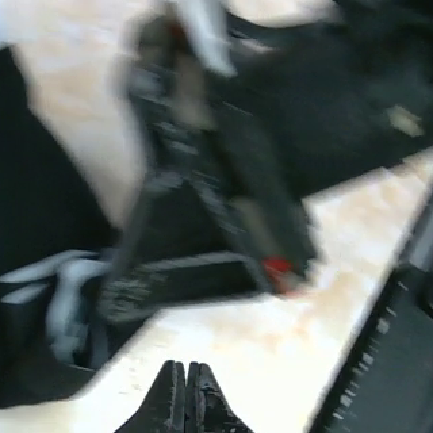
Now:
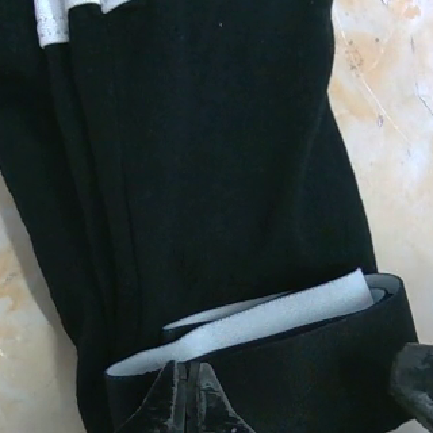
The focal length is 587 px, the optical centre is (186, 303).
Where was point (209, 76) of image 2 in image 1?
out of view
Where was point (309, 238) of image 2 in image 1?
[52, 202]
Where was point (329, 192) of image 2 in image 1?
[59, 172]
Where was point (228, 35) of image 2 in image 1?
out of view
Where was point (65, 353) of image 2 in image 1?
out of view
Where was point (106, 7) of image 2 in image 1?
out of view
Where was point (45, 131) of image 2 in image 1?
out of view
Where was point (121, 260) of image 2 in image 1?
out of view
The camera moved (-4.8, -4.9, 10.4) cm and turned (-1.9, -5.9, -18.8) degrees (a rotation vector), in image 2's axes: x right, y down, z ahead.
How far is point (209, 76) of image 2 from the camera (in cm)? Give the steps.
Same point in image 1: out of view, so can't triangulate
Depth by eye ≈ 14.6 cm
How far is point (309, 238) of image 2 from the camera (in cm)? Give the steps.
Same point in image 1: (52, 202)
Lens distortion: small
With the camera's turn undone = (52, 202) rotated by (1.9, 5.9, 18.8) degrees = (155, 156)
Disparity in x = 155 − 309 = -154 px
Pixels from centre = 155 − 186 = -31 px
Depth = (focal length × move right − pixels from centre × move ahead) ÷ disparity = (587 × (-4.8) − (-31) × 10.4) ÷ (-154) = (-2817.6 − (-322.4)) ÷ (-154) = -2495.2 ÷ (-154) = 16.2 cm
